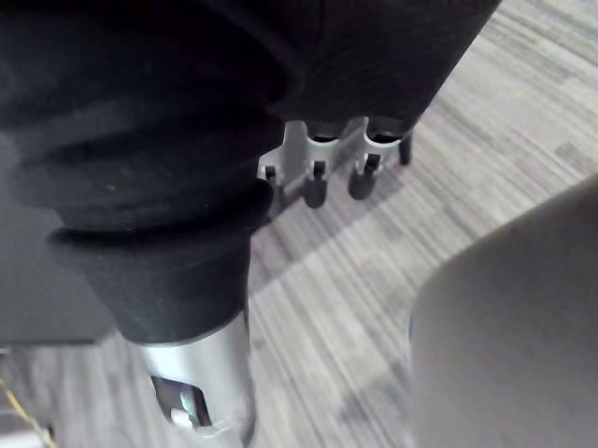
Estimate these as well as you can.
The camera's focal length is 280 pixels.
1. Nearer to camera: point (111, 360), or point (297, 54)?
point (297, 54)
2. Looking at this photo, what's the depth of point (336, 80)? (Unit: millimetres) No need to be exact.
76
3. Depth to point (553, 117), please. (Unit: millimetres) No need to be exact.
522
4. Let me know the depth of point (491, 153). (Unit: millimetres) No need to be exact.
557
